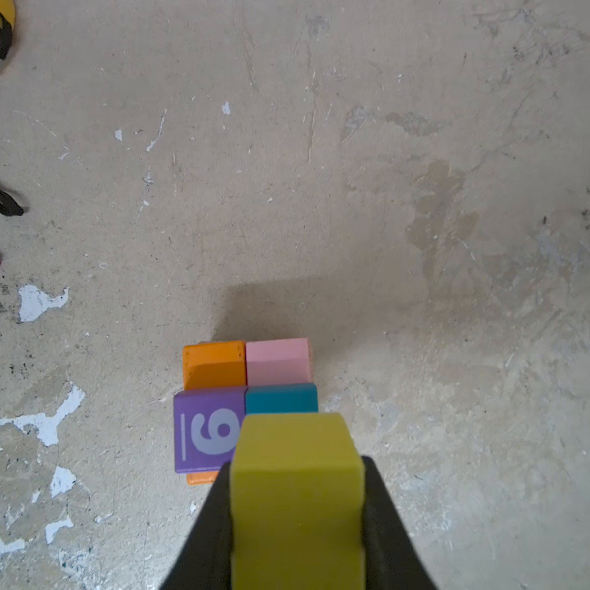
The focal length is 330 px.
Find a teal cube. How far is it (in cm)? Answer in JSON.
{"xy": [269, 398], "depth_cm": 13.7}
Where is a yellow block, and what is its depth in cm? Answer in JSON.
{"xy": [298, 476], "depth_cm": 6.9}
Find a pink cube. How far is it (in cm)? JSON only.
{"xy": [279, 361], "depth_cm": 15.3}
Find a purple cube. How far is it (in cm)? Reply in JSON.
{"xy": [207, 410], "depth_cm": 13.6}
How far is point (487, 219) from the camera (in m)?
0.214
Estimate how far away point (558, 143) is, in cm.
22.2
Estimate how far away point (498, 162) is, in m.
0.219
